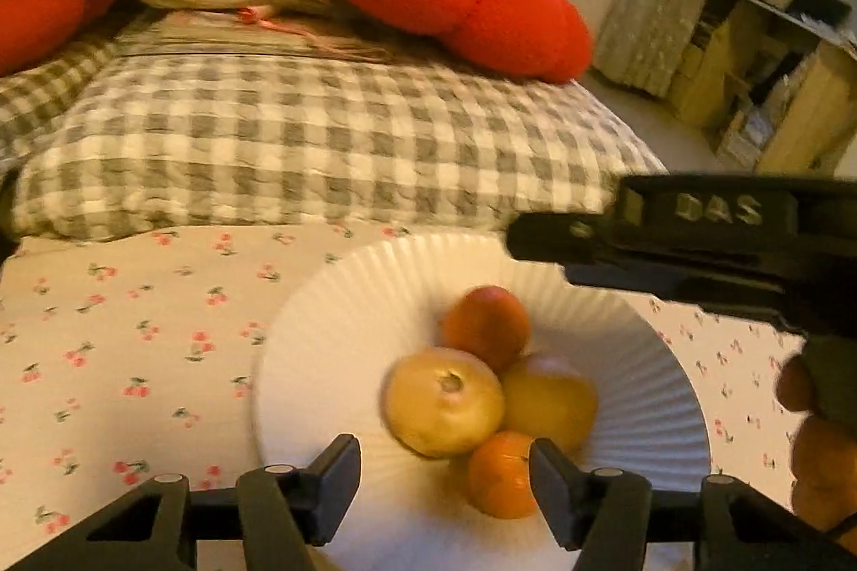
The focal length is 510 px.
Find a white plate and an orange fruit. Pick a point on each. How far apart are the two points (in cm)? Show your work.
White plate: pixel (374, 308), depth ≈ 25.1 cm
Orange fruit: pixel (488, 323), depth ≈ 23.6 cm
Offset across the image ≈ 5.5 cm
Depth offset = 25.1 − 23.6 = 1.5 cm
Distance = √(offset across the image² + depth offset²) = √(5.5² + 1.5²) = 5.7 cm
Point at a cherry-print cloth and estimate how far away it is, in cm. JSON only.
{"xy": [110, 360], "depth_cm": 22.4}
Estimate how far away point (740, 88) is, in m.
1.790
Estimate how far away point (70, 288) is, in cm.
24.4
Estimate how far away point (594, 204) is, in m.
0.381
